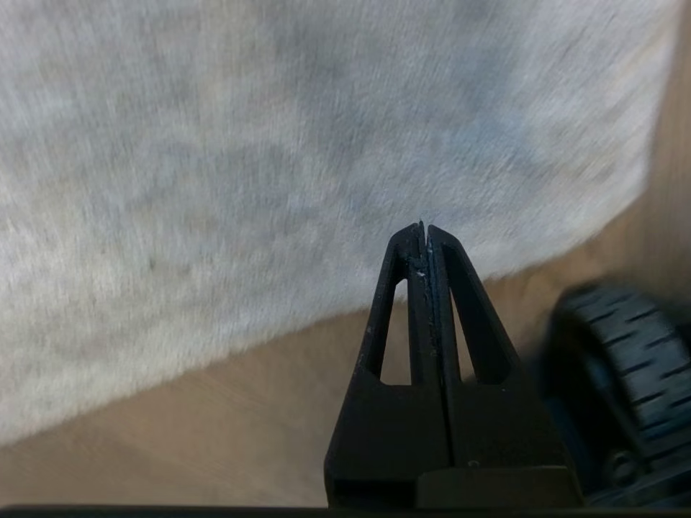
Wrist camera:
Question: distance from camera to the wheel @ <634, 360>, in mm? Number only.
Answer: 332

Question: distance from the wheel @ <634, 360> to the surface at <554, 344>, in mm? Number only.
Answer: 94

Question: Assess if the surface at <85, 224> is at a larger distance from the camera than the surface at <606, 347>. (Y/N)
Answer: N

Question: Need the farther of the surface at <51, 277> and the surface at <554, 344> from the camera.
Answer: surface at <554, 344>

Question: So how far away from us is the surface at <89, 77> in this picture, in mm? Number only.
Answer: 199

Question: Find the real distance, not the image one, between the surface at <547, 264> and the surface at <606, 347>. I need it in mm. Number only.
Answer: 84

